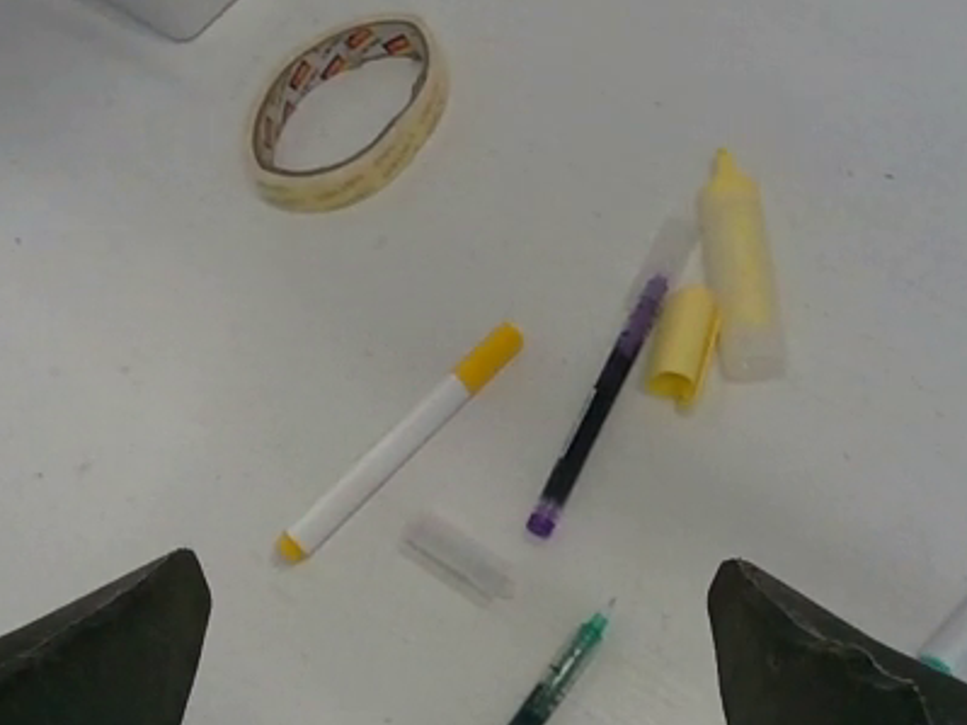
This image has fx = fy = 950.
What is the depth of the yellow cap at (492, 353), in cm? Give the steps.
True size ≈ 3.0 cm
Endpoints: (463, 383), (518, 328)
Apparent size = √((518 - 463)² + (383 - 328)²) = 78 px
Distance from the camera = focal length × true size / apparent size = 950 × 3.0 / 78 = 36.5 cm
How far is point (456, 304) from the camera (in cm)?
38.4
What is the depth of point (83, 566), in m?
0.36
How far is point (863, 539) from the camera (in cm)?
32.7
